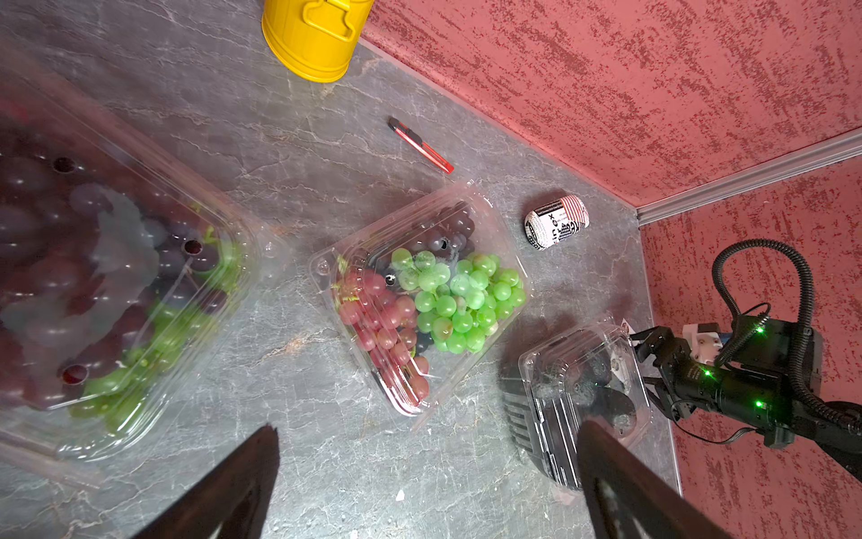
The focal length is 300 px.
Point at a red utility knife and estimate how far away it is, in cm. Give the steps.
Pixel: (399, 128)
Endpoints: (389, 119), (452, 171)
Size in the image = √((452 - 389)² + (171 - 119)²) = 82 px
Physical size ≈ 10.2 cm
Depth = focal length × physical size / size in the image = 300 × 10.2 / 82 = 37.3 cm
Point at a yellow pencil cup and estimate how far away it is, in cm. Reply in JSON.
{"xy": [312, 30], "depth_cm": 27.8}
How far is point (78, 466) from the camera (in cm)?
18.7
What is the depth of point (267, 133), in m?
0.29
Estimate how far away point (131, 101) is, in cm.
24.0
